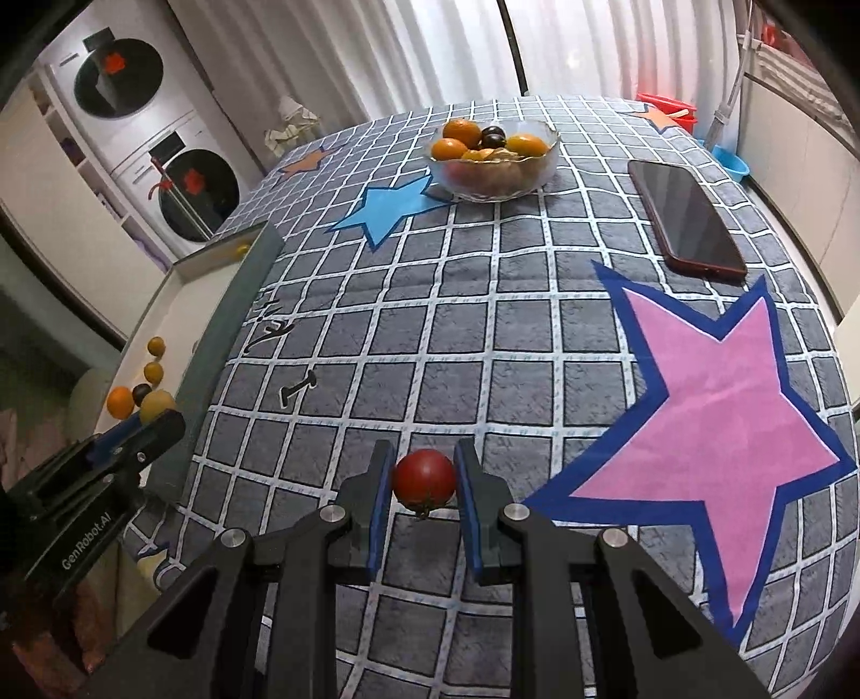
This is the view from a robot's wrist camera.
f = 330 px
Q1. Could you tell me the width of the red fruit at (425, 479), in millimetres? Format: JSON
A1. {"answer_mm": 22}

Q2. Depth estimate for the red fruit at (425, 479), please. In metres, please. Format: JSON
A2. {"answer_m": 0.105}

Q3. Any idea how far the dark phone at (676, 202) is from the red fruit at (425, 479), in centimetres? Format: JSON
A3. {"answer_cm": 29.1}

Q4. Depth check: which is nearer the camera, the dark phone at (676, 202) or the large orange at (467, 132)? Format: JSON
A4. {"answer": "dark phone"}

